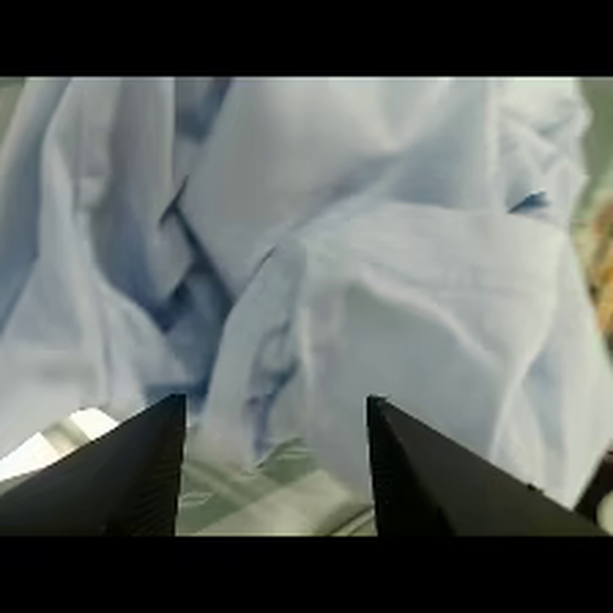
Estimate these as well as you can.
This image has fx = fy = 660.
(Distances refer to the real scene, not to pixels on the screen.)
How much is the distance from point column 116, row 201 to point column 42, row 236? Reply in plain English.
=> Point column 116, row 201 and point column 42, row 236 are 3 cm apart.
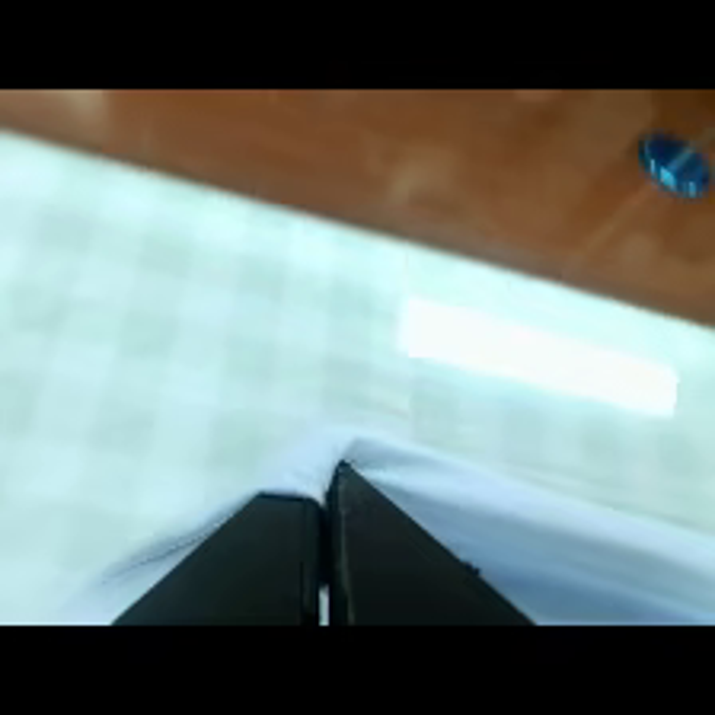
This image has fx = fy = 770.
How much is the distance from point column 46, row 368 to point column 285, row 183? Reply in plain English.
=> Point column 46, row 368 and point column 285, row 183 are 27 cm apart.
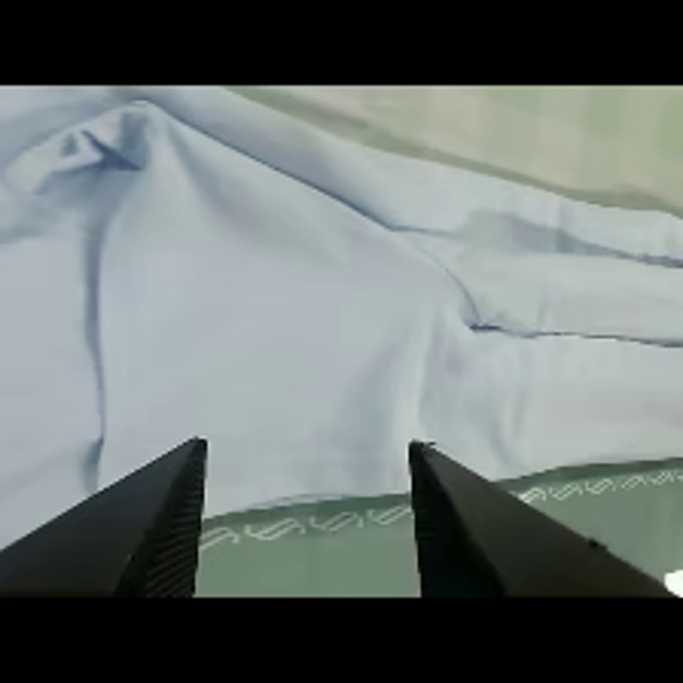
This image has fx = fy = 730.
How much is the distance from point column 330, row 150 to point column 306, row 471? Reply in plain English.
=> Point column 330, row 150 and point column 306, row 471 are 15 cm apart.
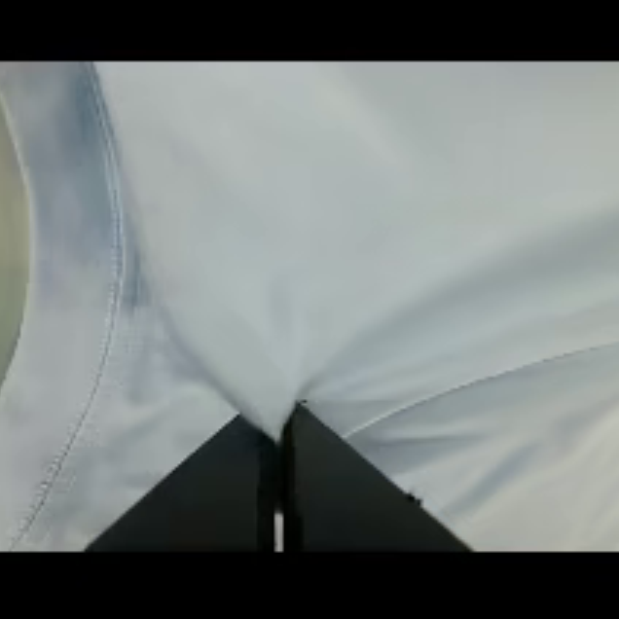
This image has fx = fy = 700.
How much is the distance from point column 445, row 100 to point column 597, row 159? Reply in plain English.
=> Point column 445, row 100 and point column 597, row 159 are 7 cm apart.
